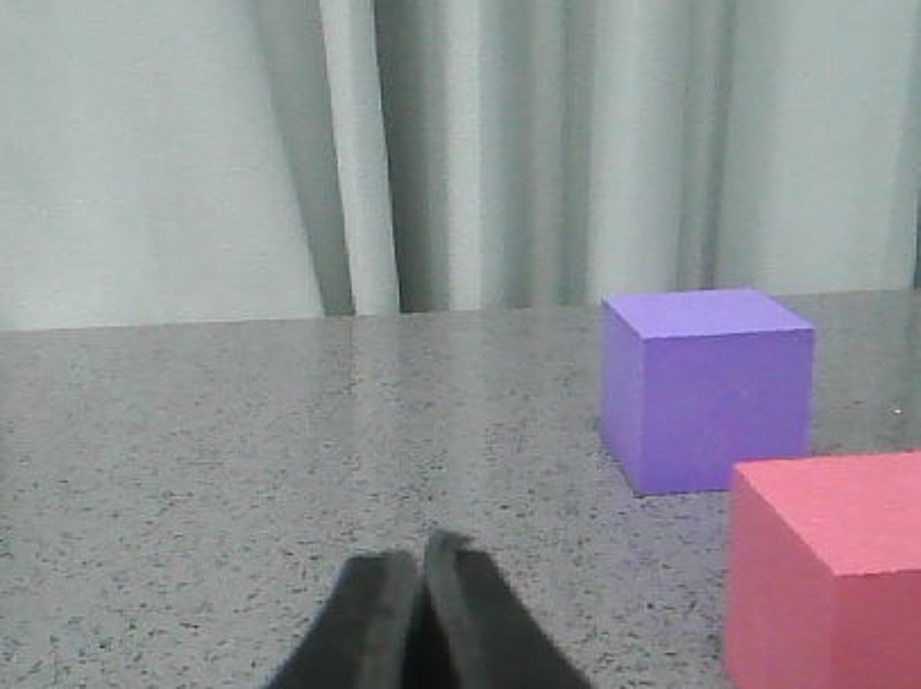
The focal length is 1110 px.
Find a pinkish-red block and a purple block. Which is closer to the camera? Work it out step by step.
Pinkish-red block: at (919, 608), depth ≈ 22.7 cm
Purple block: at (708, 370), depth ≈ 38.7 cm
Comparison: 22.7 < 38.7
Closer: pinkish-red block
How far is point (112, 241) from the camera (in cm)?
64.5
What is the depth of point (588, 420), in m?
0.478
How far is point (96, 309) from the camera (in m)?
0.658
